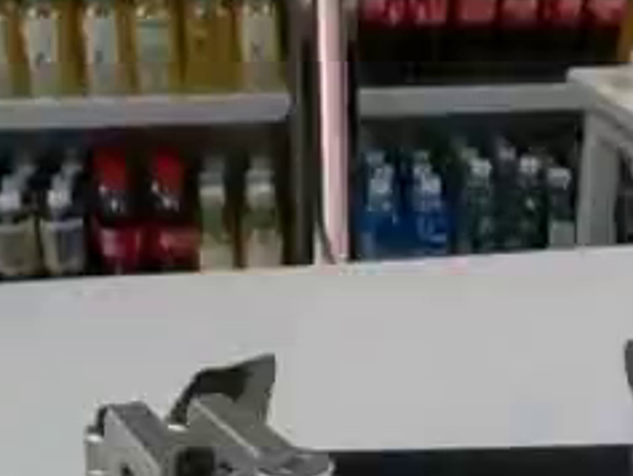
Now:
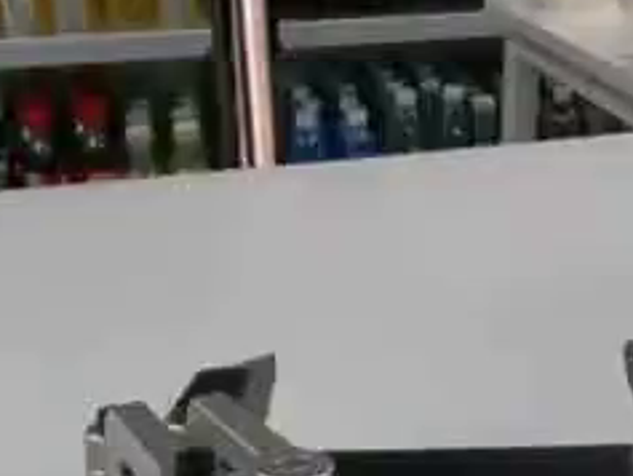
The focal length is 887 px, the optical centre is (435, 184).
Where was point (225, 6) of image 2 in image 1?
[306, 72]
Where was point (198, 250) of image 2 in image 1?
[287, 359]
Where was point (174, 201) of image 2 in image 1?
[261, 300]
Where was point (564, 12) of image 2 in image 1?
out of view
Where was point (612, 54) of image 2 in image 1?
out of view
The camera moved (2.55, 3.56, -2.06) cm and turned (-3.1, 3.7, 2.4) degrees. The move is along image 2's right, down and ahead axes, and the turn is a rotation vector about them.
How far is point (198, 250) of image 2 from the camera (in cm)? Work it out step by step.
Same point in image 1: (287, 359)
Lens distortion: small
Without the rotation = (287, 359) rotated by (3.1, -3.7, -2.4) degrees = (236, 319)
Parallax in y = 319 − 250 = 69 px
Pixels from centre = 319 − 184 = 135 px
Depth = (focal length × move down − pixels from centre × move ahead) ÷ parallax = (887 × 3.56 − 135 × (-2.06)) ÷ 69 = (3157.72 − (-278.1)) ÷ 69 = 3435.82 ÷ 69 = 49.8 cm
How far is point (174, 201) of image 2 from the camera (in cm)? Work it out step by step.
Same point in image 1: (261, 300)
Lens distortion: small
Without the rotation = (261, 300) rotated by (3.1, -3.7, -2.4) degrees = (206, 261)
Parallax in y = 261 − 201 = 60 px
Pixels from centre = 261 − 184 = 77 px
Depth = (focal length × move down − pixels from centre × move ahead) ÷ parallax = (887 × 3.56 − 77 × (-2.06)) ÷ 60 = (3157.72 − (-158.62)) ÷ 60 = 3316.34 ÷ 60 = 55.3 cm
